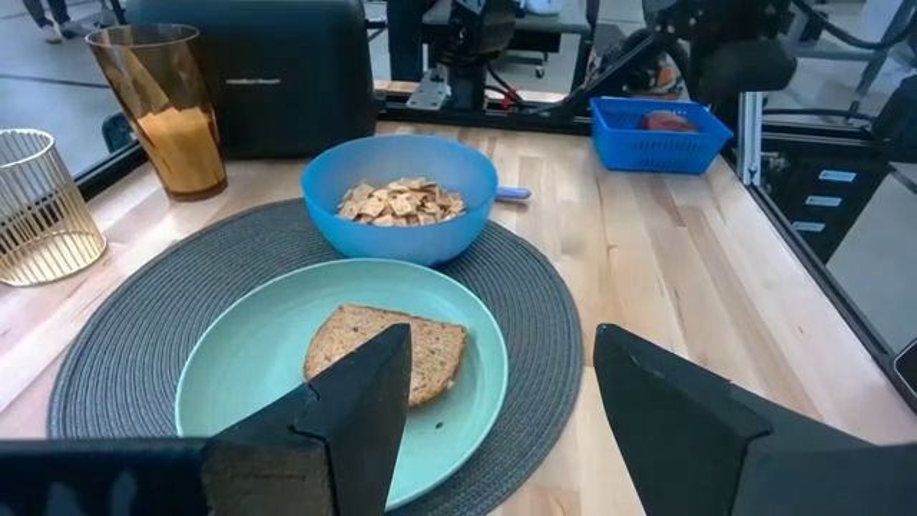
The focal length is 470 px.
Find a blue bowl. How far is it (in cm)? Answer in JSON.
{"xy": [377, 159], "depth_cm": 47.9}
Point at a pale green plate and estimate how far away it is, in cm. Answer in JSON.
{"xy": [244, 367], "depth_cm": 30.6}
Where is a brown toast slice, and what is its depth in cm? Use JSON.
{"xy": [354, 323], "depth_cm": 33.2}
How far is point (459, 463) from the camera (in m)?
0.242
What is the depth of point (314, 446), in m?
0.056
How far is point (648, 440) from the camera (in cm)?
8.2
